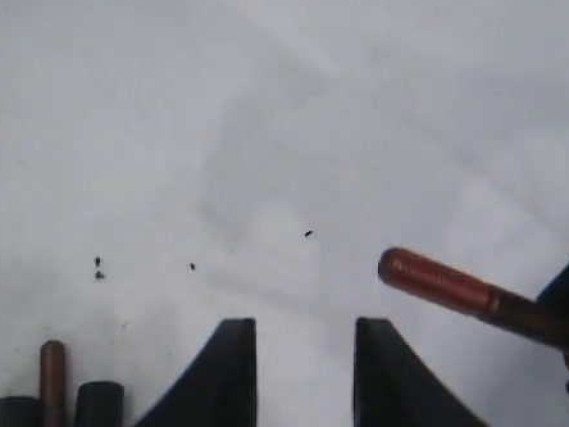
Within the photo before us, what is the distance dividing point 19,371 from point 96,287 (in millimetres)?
44

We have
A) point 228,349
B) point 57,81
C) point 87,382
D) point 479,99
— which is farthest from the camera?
point 479,99

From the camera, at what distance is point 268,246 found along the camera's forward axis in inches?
12.24

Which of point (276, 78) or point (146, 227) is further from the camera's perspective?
point (276, 78)

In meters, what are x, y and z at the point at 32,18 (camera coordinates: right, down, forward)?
(-0.140, -0.109, 0.356)

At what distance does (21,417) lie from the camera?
0.23 metres

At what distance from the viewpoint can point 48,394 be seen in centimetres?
24.5

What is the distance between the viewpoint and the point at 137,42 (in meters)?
0.36

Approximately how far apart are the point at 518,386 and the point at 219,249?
0.16 meters

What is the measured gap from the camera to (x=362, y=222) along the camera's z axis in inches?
13.08

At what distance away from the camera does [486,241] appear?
34.5cm

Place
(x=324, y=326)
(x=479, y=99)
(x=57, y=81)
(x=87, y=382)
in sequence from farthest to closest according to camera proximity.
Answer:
1. (x=479, y=99)
2. (x=57, y=81)
3. (x=324, y=326)
4. (x=87, y=382)

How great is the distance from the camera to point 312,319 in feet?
0.97

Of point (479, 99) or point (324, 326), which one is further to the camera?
point (479, 99)

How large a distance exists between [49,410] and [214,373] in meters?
0.17

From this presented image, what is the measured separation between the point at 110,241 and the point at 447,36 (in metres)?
0.28

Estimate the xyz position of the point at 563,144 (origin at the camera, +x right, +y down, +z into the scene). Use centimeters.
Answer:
(17.9, -4.5, 40.5)

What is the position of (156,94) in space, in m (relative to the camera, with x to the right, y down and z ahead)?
(-0.070, -0.065, 0.347)

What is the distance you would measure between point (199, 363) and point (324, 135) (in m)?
0.27

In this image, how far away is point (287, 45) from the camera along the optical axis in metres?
0.39

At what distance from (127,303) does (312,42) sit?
0.687ft

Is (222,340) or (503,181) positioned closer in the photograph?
(222,340)

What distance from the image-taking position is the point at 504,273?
336 millimetres
